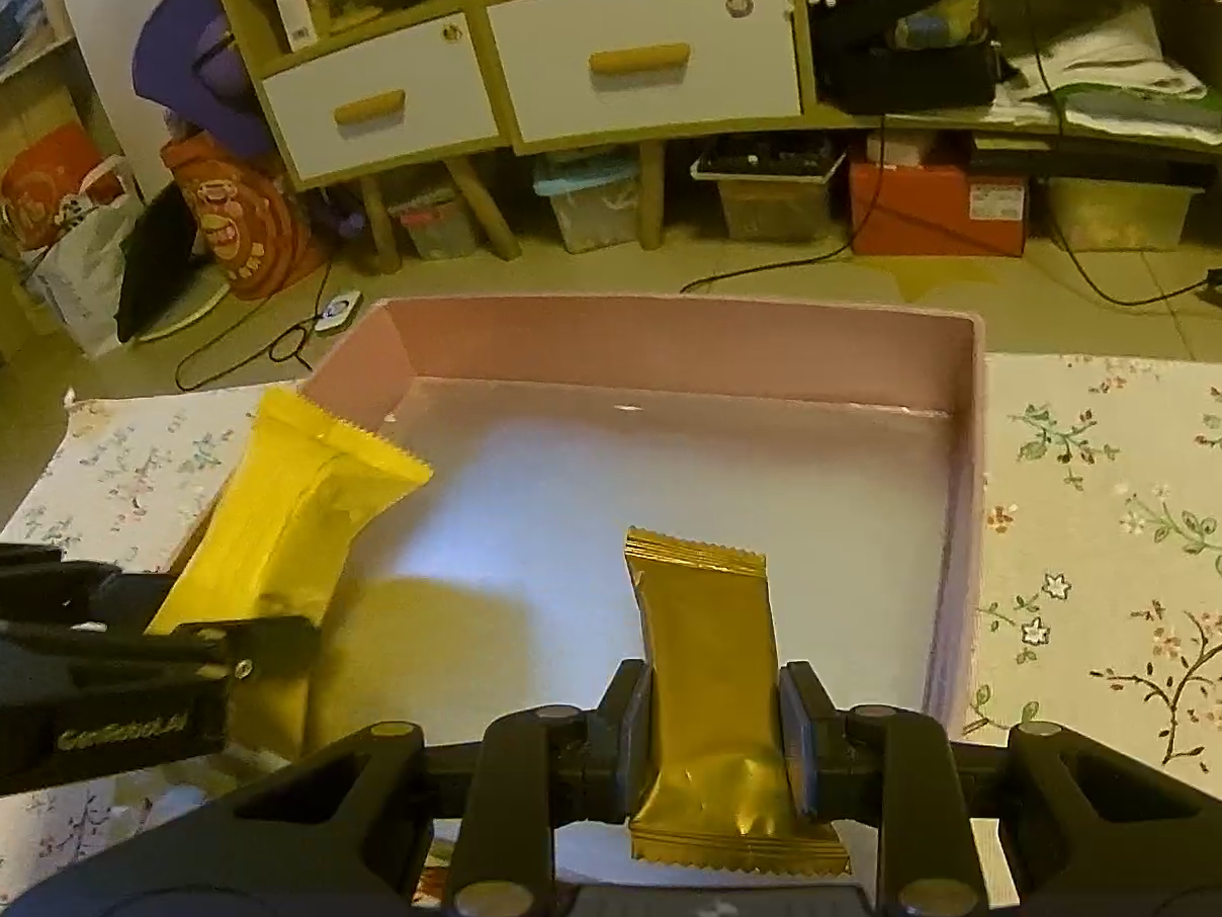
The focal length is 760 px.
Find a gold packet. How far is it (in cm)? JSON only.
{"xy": [717, 806], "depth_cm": 11.9}
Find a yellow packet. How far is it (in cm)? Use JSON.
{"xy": [313, 477], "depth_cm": 21.5}
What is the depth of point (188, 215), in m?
1.20
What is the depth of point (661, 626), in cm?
12.8
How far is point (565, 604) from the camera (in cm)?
23.7
